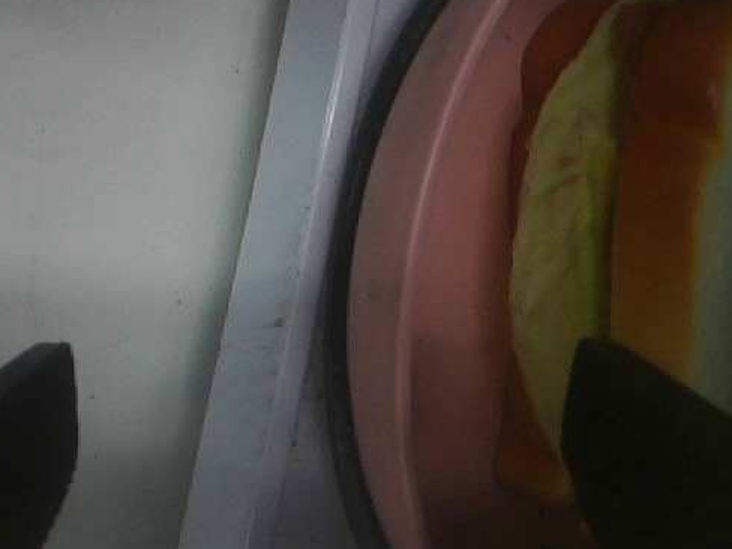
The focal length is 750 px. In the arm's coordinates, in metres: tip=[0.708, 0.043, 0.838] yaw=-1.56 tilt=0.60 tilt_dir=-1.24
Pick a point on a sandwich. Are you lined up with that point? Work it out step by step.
Sandwich: pixel (683, 170)
Going straight down, the gripper lands at: (121, 264)
Offset right in the image ≈ 0.089 m
Offset up in the image ≈ 0.032 m
Image right, in the arm's axes = (cos(yaw), sin(yaw)) = (cos(-1.56), sin(-1.56)) = (0.011, -1.000)
Image up, in the arm's axes = (-sin(yaw), cos(yaw)) = (1.000, 0.011)
Move = offset right · image right + offset up · image up = 0.089 · (0.011, -1.000) + 0.032 · (1.000, 0.011) = (0.033, -0.089) m
Target = tip + move = (0.708, 0.043) + (0.033, -0.089) = (0.741, -0.046) m
Length of the move = √(0.033² + (-0.089)²) = 0.095 m
Lined up (within 0.02 m)? 0.095 ≥ 0.02, so no
